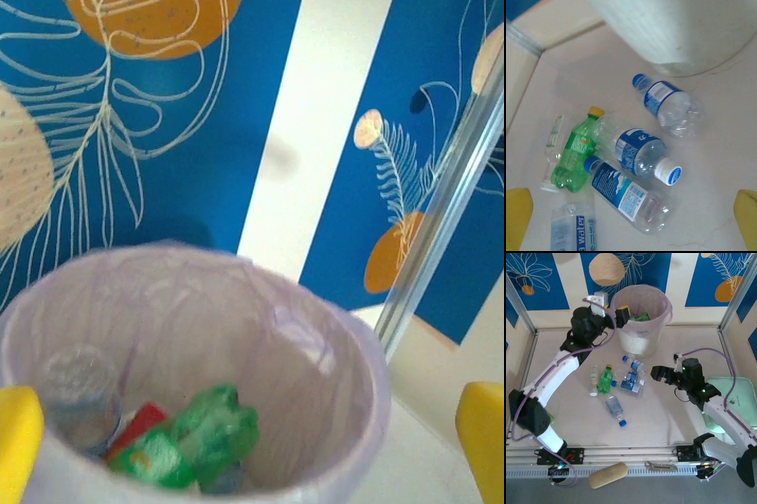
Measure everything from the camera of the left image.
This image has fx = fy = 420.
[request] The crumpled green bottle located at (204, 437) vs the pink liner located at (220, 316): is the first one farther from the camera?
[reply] No
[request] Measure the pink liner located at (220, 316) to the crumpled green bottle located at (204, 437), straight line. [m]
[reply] About 0.146 m
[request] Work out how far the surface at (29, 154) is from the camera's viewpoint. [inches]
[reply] About 13.0 in
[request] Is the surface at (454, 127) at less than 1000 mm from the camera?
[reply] Yes
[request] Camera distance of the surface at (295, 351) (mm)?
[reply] About 393 mm
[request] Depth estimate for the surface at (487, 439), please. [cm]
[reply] About 8.4 cm
